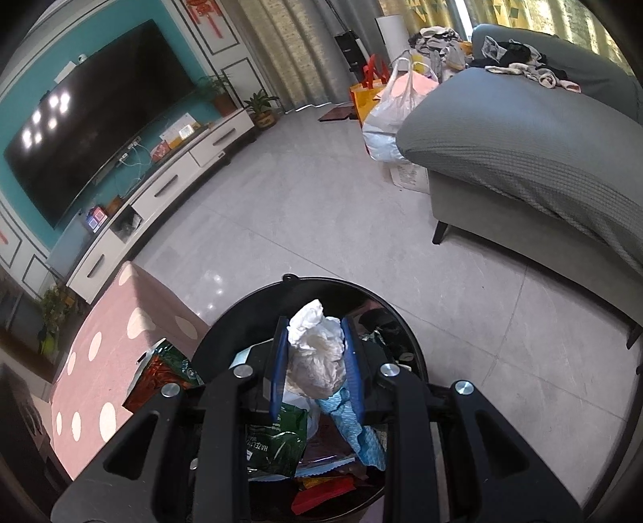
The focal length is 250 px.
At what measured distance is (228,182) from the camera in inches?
63.15

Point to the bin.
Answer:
(414, 334)

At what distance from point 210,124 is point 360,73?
4.266 ft

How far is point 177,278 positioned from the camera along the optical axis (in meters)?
1.131

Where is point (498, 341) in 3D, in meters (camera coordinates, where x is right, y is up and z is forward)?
(0.433, -0.194, 0.456)

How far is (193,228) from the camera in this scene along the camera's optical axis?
1.397 metres

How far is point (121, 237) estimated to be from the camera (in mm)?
1452

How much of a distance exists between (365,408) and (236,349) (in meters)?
0.232

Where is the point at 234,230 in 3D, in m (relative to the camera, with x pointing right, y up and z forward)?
(-0.415, 0.148, 1.166)

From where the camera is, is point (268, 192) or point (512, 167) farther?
point (268, 192)

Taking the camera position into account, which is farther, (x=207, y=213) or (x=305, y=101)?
(x=305, y=101)

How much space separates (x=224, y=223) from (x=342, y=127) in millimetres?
992

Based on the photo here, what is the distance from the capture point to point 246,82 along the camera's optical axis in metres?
1.906

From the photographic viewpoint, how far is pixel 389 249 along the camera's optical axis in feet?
2.473

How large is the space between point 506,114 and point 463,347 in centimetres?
52.7

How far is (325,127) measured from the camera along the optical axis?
1603mm

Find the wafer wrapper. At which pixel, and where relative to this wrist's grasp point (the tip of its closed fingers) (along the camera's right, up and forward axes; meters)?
(161, 366), offset (-0.102, -0.031, -0.005)

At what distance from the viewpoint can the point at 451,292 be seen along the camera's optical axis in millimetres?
587

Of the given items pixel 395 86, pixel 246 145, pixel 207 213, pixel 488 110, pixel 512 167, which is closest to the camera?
pixel 512 167
